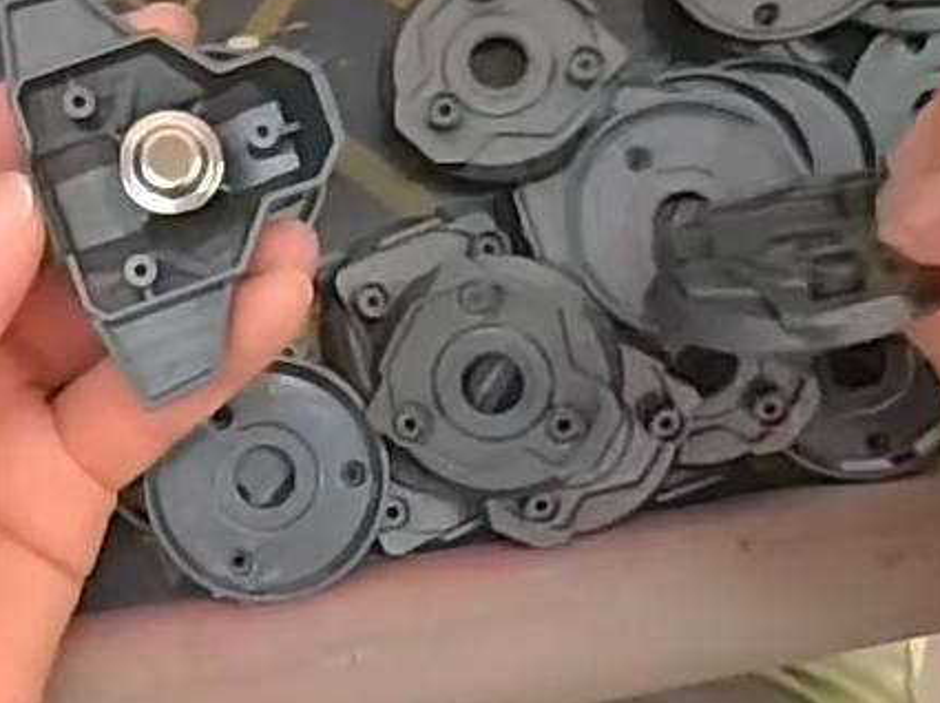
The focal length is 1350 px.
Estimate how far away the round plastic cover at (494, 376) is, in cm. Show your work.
Opposite edges: (374, 371), (619, 371)
Real span ≈ 4.2 cm
Span in pixels = 619 - 374 = 245 px
Distance from the camera = focal length · real span / span in pixels = 1350 · 4.2 / 245 = 23.1 cm
